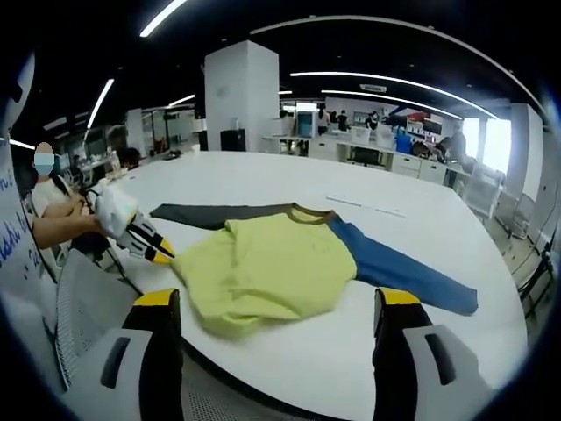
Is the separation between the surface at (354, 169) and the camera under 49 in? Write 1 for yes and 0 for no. 1
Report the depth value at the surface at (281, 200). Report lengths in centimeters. 61.6 cm
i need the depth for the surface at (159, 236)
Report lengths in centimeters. 33.2 cm
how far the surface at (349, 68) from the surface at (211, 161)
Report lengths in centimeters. 483.9 cm
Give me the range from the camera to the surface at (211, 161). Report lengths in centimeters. 119.5 cm
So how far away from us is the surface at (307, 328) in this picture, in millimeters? 228 mm
